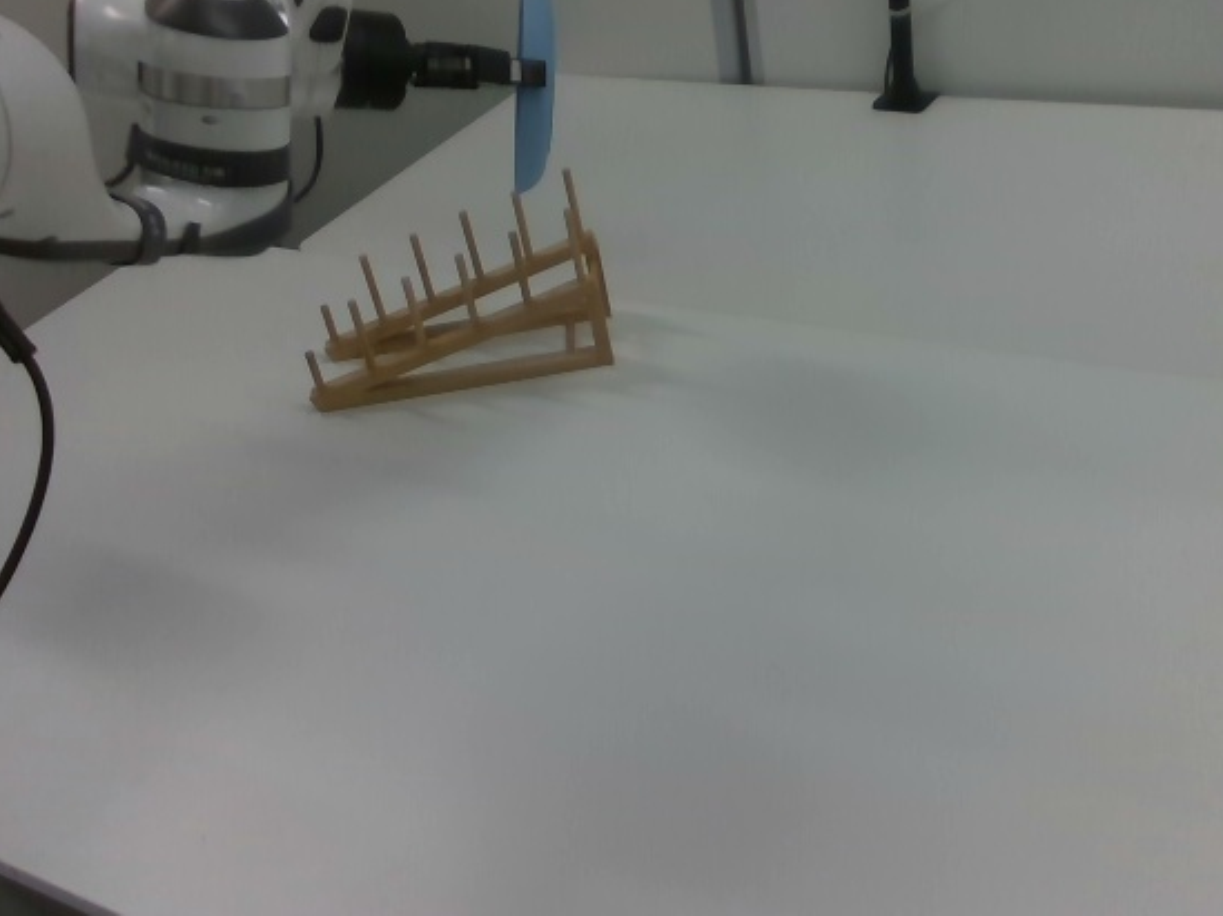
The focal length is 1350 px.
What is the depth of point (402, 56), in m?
1.035
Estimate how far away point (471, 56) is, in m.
1.040
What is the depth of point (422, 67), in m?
1.045
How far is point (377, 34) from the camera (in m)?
1.026
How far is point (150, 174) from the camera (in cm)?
90.2
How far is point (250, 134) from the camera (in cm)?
89.8
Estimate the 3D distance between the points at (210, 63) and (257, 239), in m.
0.122
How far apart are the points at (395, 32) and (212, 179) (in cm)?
21.3
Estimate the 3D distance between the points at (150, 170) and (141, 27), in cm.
9.2
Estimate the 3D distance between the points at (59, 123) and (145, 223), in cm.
13.3
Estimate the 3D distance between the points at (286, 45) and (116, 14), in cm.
11.5
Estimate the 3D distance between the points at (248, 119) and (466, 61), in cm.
20.1
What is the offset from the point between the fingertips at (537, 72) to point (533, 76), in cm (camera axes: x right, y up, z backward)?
-0.1, -0.8, 1.9
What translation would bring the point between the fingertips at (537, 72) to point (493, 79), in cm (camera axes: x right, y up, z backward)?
-2.7, -2.1, 6.8
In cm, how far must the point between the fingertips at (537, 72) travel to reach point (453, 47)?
8.7
